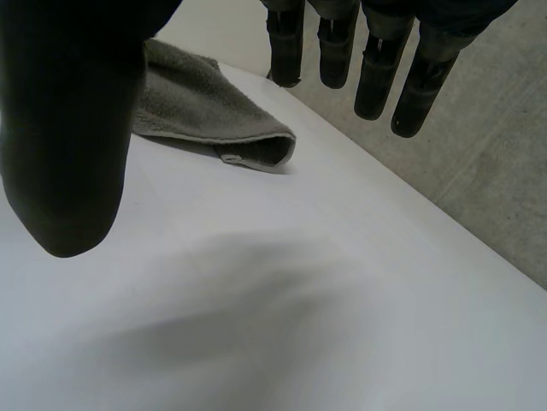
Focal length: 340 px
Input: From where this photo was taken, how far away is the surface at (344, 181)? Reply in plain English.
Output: The range from the camera to the surface at (344, 181) is 20.5 inches.
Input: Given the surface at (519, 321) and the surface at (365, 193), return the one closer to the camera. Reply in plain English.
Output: From the camera's viewpoint, the closer of the surface at (519, 321) and the surface at (365, 193) is the surface at (519, 321).
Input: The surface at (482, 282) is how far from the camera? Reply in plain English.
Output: The surface at (482, 282) lies at roughly 17.1 inches from the camera.
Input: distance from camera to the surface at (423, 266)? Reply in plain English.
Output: Measured from the camera, the surface at (423, 266) is 15.8 inches away.
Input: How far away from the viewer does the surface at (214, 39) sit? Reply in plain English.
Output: The depth of the surface at (214, 39) is 31.0 inches.
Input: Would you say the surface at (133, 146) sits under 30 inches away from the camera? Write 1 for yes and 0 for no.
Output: 1
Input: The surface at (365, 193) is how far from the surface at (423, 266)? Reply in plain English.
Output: The vector from the surface at (423, 266) to the surface at (365, 193) has a length of 6.0 inches.
